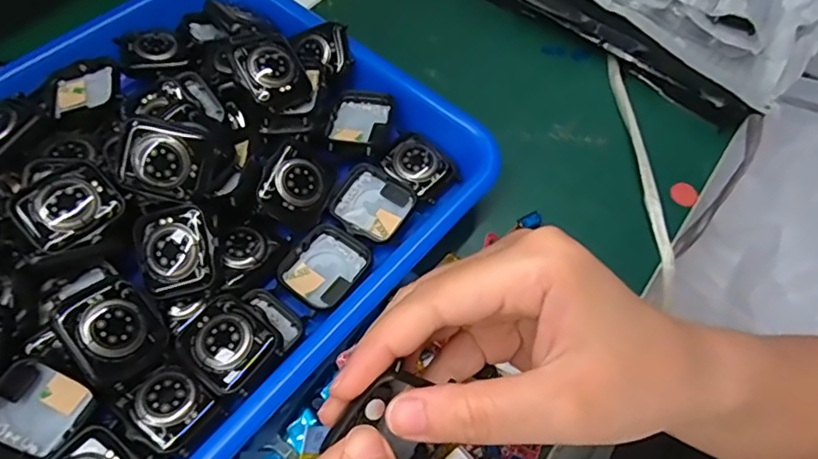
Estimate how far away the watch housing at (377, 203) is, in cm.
30.5
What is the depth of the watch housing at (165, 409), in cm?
24.1
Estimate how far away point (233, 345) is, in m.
0.247
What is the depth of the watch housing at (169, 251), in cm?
26.2
